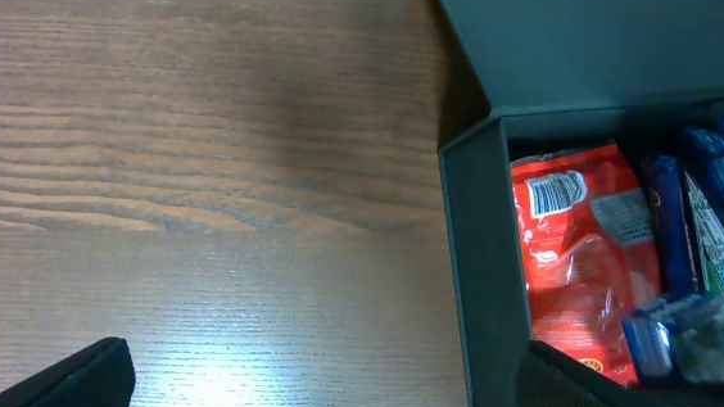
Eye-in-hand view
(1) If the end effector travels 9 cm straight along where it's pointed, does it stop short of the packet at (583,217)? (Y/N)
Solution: Y
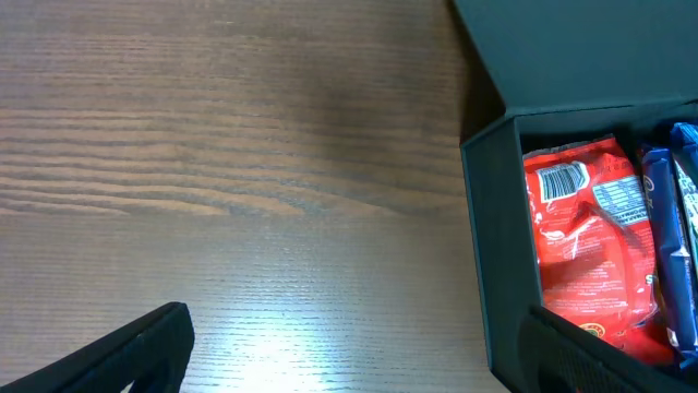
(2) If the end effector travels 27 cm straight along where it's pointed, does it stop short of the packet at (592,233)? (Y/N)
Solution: N
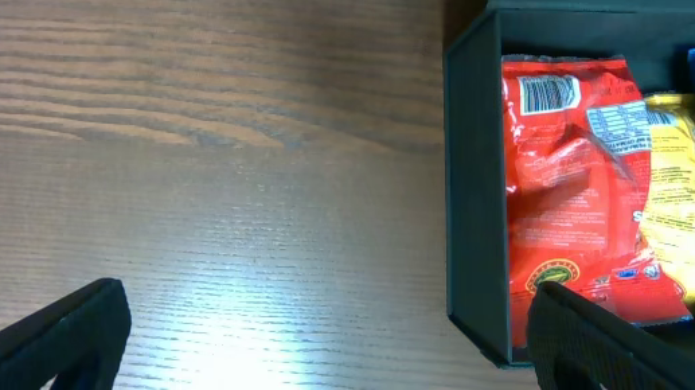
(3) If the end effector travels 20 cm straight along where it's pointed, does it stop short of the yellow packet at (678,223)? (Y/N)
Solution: N
